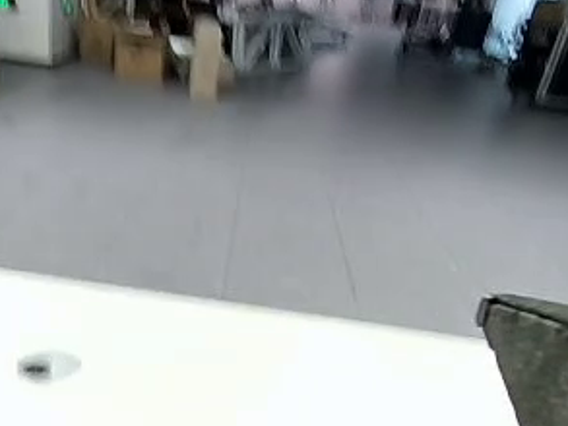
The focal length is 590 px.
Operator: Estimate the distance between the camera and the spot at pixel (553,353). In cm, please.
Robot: Close to 8.7 centimeters.
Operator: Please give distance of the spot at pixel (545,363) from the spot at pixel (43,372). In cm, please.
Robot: I get 43.5 centimeters.
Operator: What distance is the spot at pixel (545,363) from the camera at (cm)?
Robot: 8.9 centimeters.
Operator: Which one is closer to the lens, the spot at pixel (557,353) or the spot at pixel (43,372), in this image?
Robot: The spot at pixel (557,353) is in front.
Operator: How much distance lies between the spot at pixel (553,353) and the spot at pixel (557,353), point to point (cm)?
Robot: 0.1 centimeters
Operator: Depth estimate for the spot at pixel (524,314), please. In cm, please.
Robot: It's 9.5 centimeters away.
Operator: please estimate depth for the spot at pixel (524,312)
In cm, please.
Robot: It's roughly 9.5 centimeters from the lens.
